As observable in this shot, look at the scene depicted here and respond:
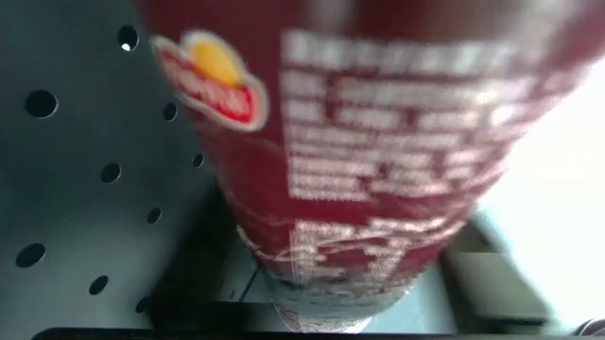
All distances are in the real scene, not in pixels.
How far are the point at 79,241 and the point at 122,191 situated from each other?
0.016 metres

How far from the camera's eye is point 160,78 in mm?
87

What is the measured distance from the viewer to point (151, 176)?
3.75 inches

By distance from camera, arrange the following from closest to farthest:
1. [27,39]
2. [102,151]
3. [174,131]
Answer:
[27,39]
[102,151]
[174,131]

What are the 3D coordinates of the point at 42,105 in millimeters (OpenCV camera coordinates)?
(-53, -14, 62)

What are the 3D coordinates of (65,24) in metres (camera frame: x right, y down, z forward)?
(-0.048, -0.030, 0.062)

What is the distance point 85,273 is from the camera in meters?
0.084

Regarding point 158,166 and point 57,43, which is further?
point 158,166

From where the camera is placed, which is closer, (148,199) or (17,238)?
(17,238)

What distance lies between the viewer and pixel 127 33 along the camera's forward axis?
0.243 feet

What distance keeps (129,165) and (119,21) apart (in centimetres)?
3.7

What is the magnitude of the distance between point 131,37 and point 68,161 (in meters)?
0.033

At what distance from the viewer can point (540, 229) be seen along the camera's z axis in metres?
0.220

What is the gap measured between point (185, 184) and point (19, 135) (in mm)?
54

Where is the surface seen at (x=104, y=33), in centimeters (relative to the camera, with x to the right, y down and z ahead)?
(-4.5, -3.2, 6.9)

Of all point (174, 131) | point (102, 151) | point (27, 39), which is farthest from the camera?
point (174, 131)

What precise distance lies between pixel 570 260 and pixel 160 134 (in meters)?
0.257

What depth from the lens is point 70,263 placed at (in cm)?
7.9

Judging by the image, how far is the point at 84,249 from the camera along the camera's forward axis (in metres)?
0.081

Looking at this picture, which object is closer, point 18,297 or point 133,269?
point 18,297

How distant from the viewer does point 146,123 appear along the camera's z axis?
0.087m

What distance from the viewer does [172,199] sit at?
0.352ft
